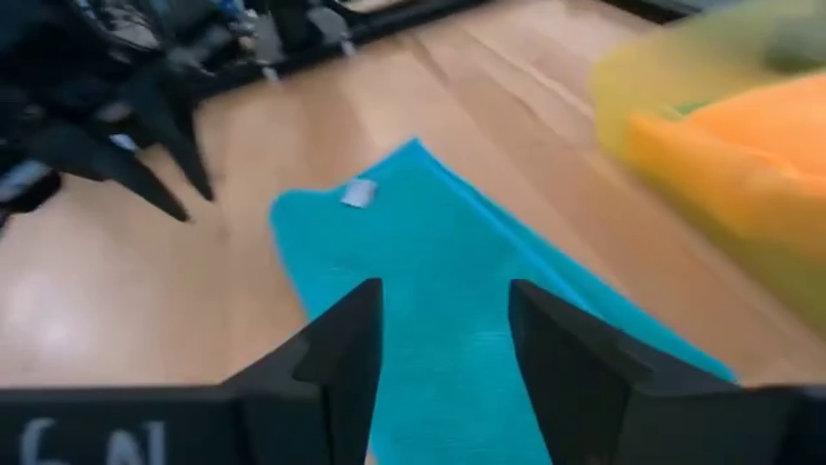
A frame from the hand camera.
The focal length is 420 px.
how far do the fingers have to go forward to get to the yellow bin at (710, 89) Approx. 250 mm.
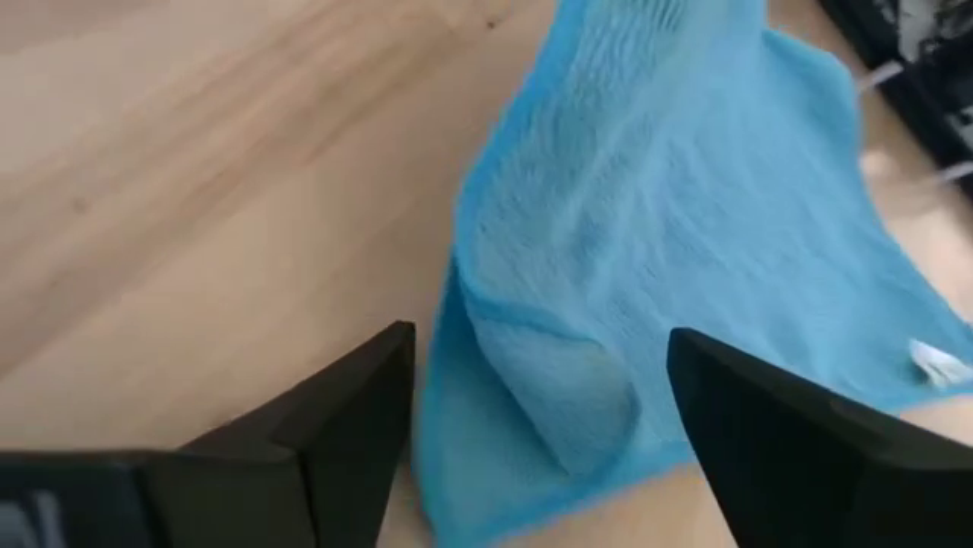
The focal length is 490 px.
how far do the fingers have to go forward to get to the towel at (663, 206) Approx. 71 mm.
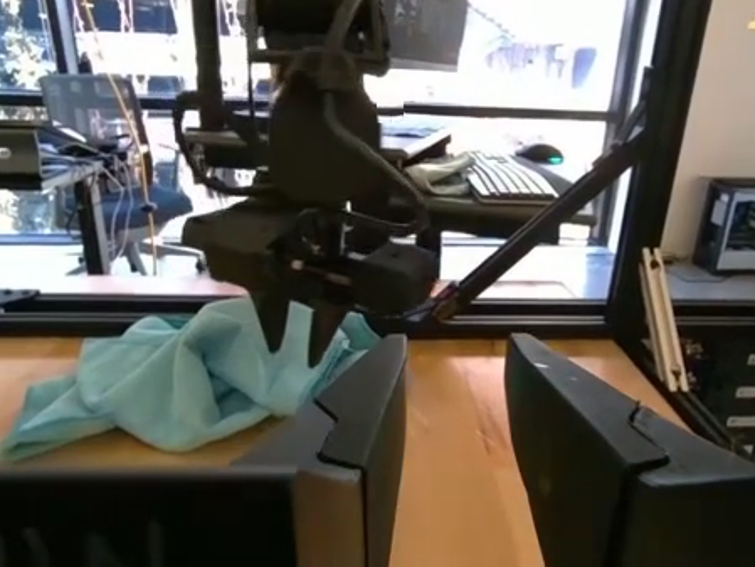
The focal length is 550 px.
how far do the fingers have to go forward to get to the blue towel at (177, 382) Approx. 277 mm.
